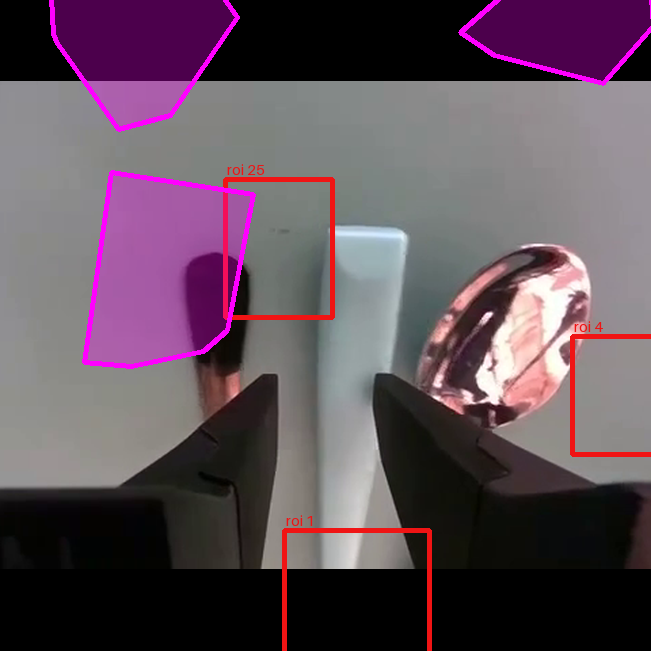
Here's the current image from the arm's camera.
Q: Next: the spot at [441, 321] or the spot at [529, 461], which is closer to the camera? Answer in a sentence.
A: The nearer to the camera, of the spot at [441, 321] and the spot at [529, 461], is the spot at [529, 461].
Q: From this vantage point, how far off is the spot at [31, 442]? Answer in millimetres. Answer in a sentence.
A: Seen from the camera, the spot at [31, 442] lies at a depth of 126 mm.
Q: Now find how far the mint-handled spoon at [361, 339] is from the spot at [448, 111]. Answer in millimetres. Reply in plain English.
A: Straight-line distance, the spot at [448, 111] to the mint-handled spoon at [361, 339]: 56 mm.
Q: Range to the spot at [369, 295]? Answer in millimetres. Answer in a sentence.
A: The camera sees the spot at [369, 295] at a depth of 105 mm.
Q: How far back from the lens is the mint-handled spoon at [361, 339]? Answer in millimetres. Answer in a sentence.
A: From the lens, the mint-handled spoon at [361, 339] is about 109 mm away.
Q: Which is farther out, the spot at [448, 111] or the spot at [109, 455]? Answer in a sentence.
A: Of the spot at [448, 111] and the spot at [109, 455], the camera is farther from the spot at [109, 455].
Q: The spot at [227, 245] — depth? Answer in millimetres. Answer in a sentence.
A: From where the picture was taken, the spot at [227, 245] is about 110 mm away.
